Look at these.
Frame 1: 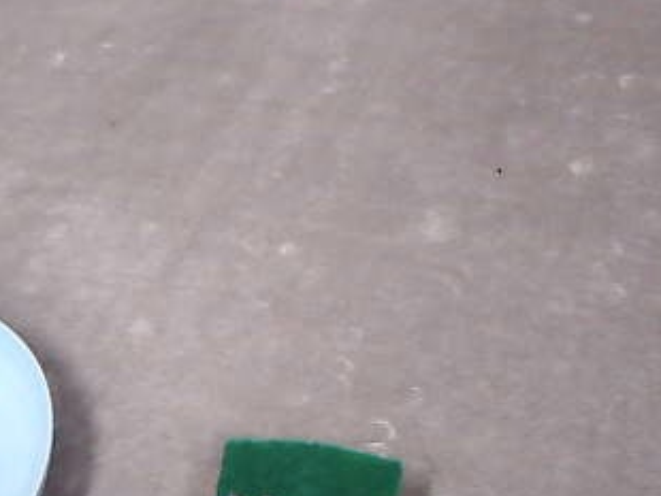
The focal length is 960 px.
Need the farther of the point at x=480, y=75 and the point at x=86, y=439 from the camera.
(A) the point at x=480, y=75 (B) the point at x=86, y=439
A
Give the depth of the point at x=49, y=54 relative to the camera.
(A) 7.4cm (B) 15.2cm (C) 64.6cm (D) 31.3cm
C
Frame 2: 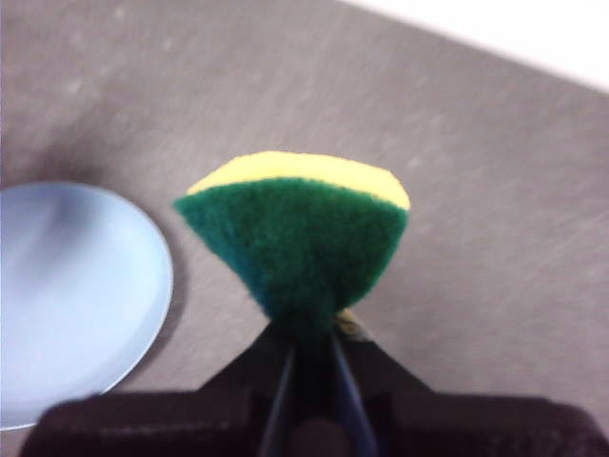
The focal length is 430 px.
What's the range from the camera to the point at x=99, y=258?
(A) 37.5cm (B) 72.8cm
A
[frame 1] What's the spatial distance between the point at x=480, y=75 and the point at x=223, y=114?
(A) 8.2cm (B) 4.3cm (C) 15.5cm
C
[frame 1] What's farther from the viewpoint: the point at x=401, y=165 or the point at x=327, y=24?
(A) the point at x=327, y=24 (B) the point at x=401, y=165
A
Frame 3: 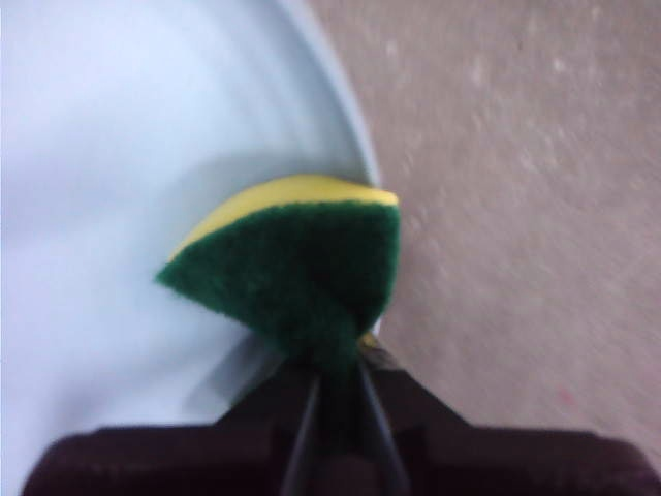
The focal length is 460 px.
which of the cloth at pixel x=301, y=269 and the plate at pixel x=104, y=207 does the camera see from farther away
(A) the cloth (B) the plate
B
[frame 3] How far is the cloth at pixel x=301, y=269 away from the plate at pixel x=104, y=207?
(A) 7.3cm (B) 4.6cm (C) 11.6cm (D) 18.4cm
A
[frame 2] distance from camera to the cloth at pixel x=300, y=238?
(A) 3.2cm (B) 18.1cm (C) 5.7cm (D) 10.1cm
D
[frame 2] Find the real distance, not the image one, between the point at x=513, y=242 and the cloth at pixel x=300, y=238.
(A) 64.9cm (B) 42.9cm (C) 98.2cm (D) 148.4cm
B
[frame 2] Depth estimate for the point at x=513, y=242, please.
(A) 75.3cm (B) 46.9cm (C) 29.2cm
B
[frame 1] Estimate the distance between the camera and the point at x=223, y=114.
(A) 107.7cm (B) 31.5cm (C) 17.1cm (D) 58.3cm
D
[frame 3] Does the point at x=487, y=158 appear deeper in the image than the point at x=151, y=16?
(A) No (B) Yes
B
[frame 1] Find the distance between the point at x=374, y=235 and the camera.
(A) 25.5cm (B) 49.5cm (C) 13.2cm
B
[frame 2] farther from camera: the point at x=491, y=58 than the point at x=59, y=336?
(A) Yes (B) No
A
